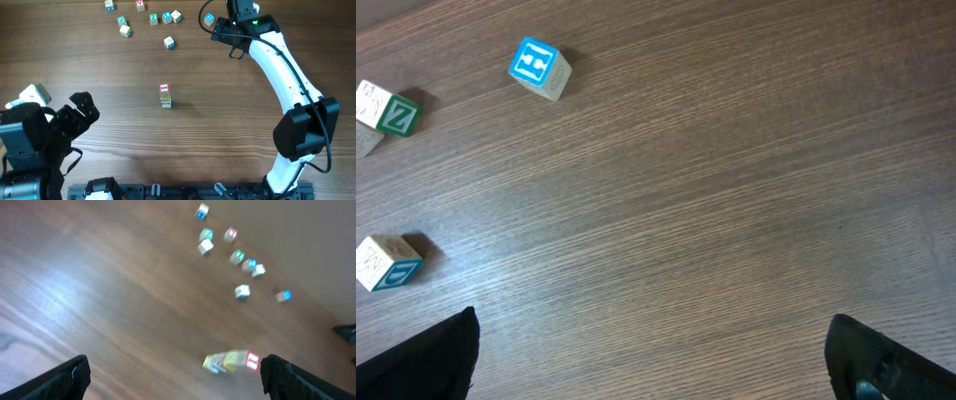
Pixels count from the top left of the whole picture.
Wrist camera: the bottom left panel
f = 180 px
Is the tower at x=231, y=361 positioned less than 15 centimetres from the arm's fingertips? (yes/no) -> no
